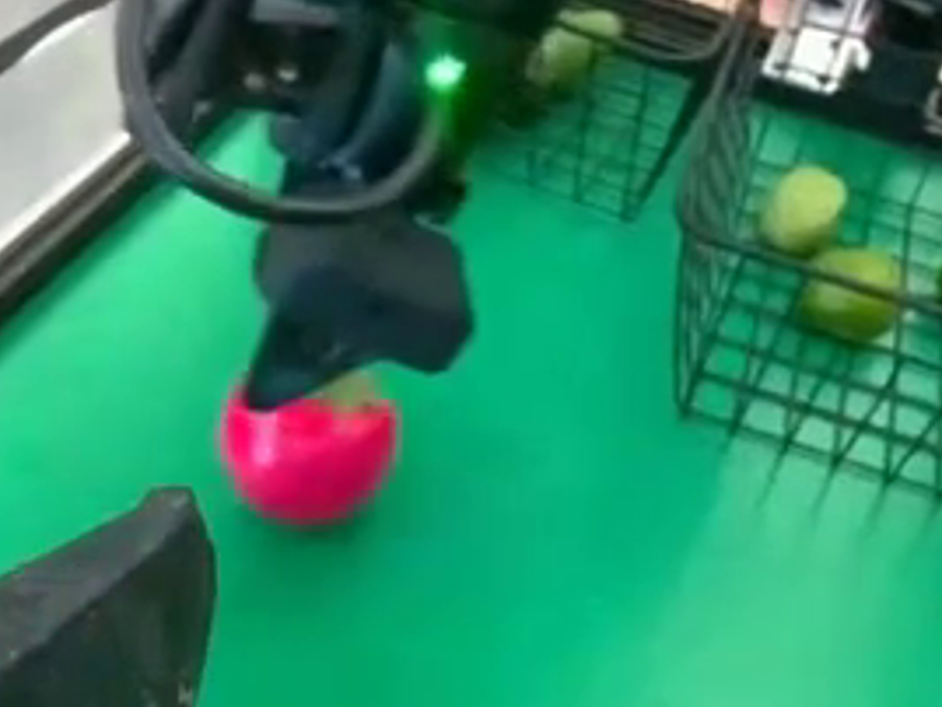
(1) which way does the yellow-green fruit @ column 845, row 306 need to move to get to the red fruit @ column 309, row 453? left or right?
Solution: left
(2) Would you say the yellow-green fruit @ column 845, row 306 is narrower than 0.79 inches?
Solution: no
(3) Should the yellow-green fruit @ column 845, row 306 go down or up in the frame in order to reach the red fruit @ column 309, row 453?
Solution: down
